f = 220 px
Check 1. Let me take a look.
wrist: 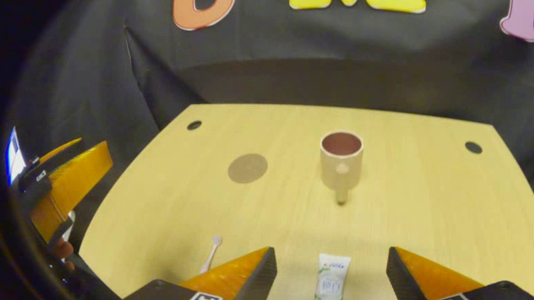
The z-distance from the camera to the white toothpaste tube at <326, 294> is 233 millimeters.
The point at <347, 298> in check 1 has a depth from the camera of 231 millimeters.
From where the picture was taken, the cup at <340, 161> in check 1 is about 351 millimeters away.
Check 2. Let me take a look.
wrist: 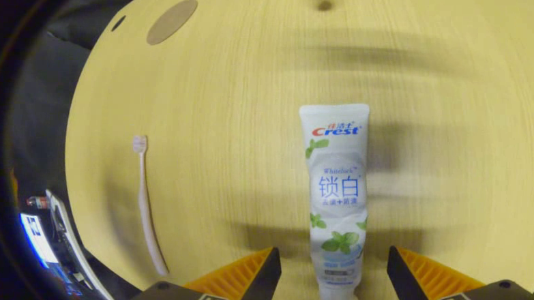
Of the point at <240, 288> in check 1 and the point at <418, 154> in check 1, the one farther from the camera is the point at <418, 154> in check 1.
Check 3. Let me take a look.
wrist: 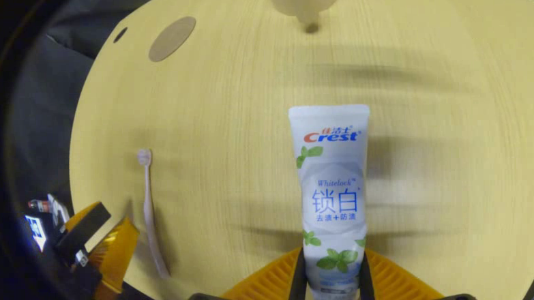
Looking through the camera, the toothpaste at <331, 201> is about 105 millimeters away.
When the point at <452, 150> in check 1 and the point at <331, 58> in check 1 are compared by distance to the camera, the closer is the point at <452, 150> in check 1.
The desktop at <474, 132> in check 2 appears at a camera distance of 110 millimeters.
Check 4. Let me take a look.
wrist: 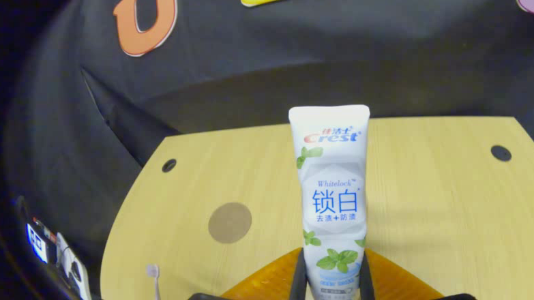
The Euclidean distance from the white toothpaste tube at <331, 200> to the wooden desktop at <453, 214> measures 315 millimeters.
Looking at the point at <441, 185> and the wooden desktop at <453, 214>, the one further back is the point at <441, 185>.
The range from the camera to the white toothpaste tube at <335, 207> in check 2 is 121 millimeters.
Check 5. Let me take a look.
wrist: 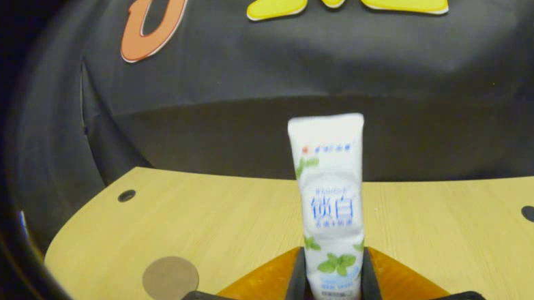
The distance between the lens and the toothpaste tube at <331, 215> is 104 millimeters.
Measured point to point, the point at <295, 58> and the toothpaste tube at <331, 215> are 321 millimeters apart.
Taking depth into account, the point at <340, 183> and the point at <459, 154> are 379 millimeters apart.
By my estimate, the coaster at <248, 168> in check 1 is 511 millimeters from the camera.
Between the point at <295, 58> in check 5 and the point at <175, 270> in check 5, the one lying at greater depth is the point at <295, 58> in check 5.
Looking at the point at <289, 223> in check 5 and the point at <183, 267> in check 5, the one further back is the point at <289, 223> in check 5.
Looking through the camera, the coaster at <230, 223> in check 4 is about 400 millimeters away.
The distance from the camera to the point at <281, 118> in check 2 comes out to 168 millimeters.
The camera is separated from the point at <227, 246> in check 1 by 352 millimeters.
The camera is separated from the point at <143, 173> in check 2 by 219 millimeters.
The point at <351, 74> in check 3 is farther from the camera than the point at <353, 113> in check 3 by 69 millimeters.
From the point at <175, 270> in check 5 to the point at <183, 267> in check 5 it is 13 millimeters.
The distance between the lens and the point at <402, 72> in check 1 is 484 millimeters.
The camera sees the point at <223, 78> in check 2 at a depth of 194 millimeters.
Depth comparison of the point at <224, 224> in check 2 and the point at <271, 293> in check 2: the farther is the point at <224, 224> in check 2.
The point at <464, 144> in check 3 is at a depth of 127 millimeters.
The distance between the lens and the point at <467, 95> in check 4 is 340 millimeters.
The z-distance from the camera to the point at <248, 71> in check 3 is 213 millimeters.
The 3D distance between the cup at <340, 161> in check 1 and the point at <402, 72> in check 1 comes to 379 millimeters.
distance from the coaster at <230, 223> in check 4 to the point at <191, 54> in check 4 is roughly 434 millimeters
